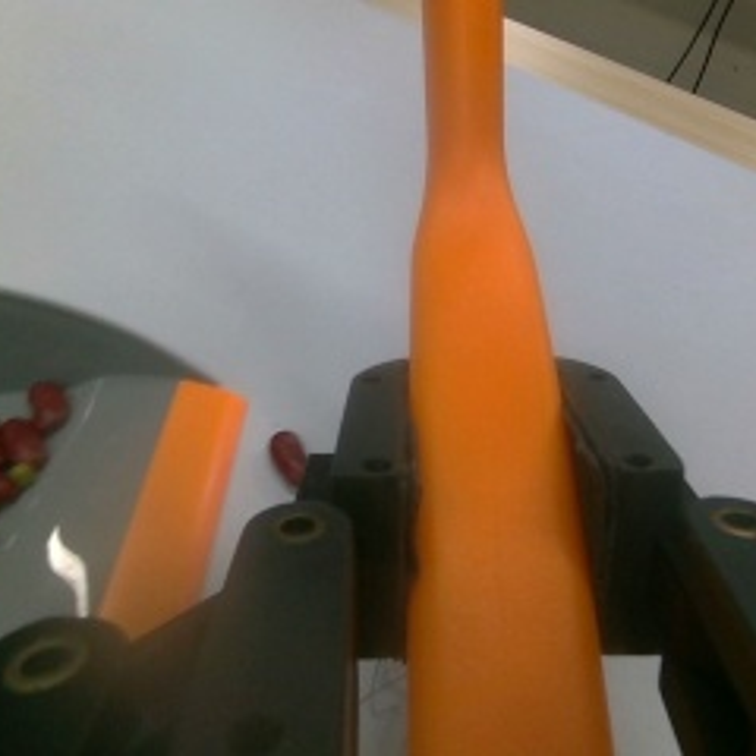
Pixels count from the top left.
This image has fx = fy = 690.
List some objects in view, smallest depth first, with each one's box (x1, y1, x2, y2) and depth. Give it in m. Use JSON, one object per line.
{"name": "red kidney bean", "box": [0, 419, 47, 469], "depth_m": 0.157}
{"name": "red kidney bean", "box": [28, 381, 69, 435], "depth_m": 0.165}
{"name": "red kidney bean", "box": [268, 432, 309, 488], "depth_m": 0.166}

